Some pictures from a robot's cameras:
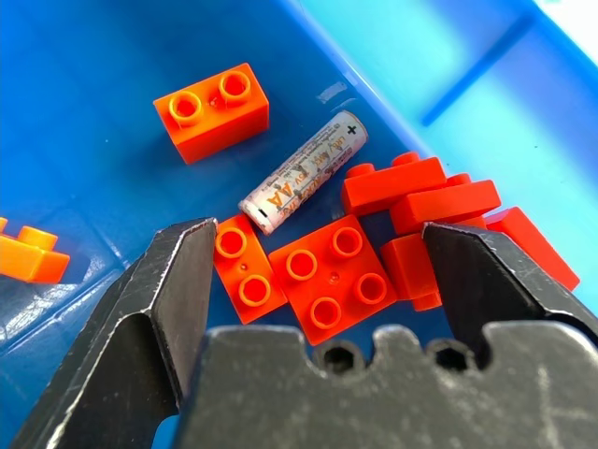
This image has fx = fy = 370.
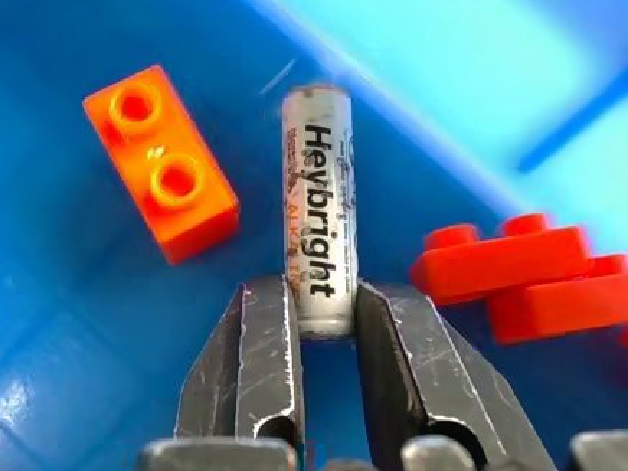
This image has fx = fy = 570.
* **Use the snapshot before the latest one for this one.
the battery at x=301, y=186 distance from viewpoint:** 4.4 inches
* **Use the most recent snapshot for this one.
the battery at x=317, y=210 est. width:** 0.5 inches
